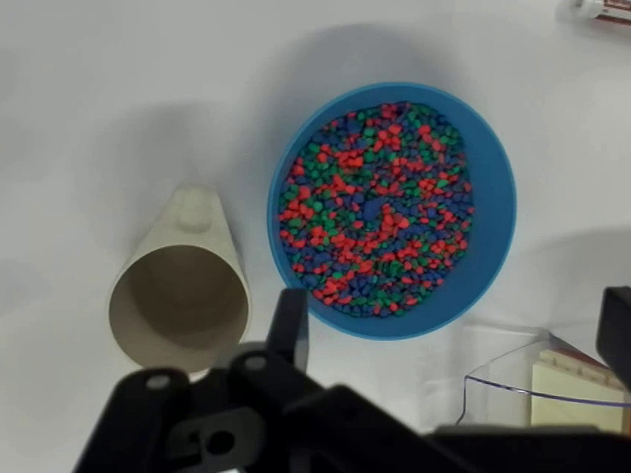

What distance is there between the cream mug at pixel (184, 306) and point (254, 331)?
About 2.2 inches.
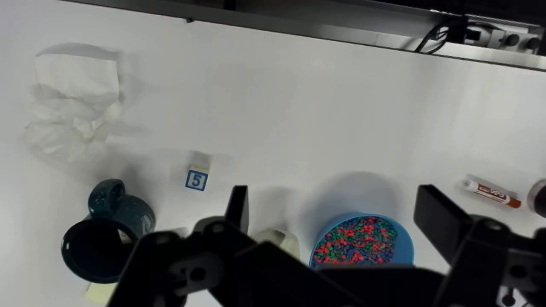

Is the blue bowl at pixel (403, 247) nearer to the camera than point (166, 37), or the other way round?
Point (166, 37).
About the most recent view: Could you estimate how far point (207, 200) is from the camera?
About 20.3 inches.
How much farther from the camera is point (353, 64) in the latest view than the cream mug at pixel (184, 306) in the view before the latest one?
2.8 inches.
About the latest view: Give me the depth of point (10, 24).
About 16.5 inches.
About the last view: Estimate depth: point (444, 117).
About 20.4 inches.
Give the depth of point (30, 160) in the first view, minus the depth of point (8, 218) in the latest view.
-4.7 inches.
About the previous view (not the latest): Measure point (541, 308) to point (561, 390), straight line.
About 2.8 inches.
